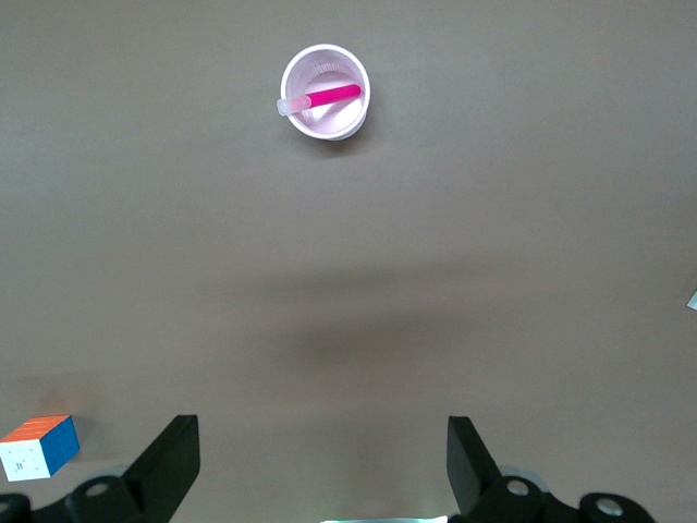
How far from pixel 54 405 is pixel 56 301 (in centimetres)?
16.2

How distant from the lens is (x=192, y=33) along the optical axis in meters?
0.498

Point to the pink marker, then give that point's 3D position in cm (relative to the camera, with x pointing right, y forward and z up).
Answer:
(332, 96), at (-2.1, 45.8, 18.5)

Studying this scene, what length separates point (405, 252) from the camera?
548 mm

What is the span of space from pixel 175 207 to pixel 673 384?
713 millimetres

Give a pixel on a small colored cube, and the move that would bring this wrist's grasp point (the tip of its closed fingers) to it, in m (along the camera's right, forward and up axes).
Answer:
[40, 447], offset (-0.410, 0.401, -0.182)

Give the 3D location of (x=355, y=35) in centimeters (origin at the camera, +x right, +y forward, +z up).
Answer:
(0.4, 49.4, 27.2)

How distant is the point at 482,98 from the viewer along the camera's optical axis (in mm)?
505

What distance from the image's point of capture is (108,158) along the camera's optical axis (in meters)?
0.532

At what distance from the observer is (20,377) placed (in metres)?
0.603

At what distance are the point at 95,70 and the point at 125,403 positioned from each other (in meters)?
0.449

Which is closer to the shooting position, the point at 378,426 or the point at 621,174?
the point at 621,174

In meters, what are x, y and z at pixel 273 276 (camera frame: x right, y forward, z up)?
(-0.103, 0.559, -0.013)

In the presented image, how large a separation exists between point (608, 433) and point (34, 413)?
83.3cm

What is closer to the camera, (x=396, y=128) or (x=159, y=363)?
(x=396, y=128)

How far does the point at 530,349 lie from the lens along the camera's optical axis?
572 mm

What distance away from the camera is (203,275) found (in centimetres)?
56.2

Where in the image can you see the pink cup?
[327,129]

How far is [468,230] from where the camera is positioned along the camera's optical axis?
1.770 feet

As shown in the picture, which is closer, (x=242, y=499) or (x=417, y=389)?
(x=417, y=389)
